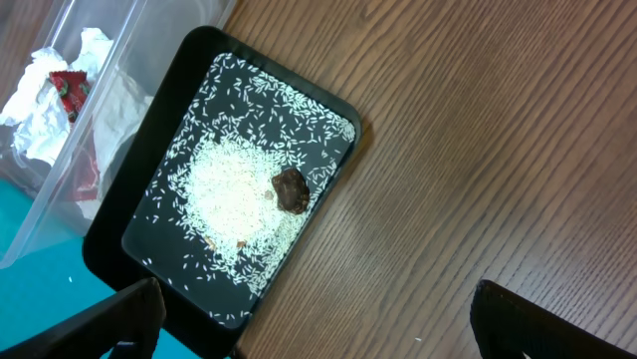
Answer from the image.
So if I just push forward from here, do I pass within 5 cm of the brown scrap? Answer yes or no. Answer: No.
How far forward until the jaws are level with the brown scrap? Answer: 19.9 cm.
